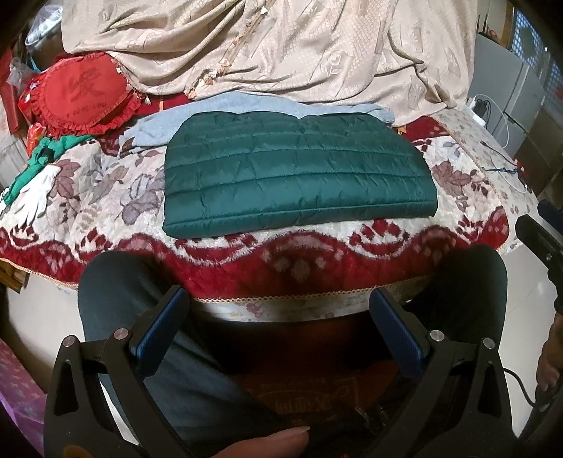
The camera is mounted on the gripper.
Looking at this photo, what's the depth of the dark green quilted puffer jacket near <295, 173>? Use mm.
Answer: 274 millimeters
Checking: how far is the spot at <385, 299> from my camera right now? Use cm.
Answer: 9.2 centimeters
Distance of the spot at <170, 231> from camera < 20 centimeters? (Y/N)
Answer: N
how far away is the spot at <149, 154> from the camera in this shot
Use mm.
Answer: 441 millimeters
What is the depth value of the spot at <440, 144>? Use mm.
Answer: 486 millimeters
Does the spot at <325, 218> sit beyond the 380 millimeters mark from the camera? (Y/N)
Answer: N
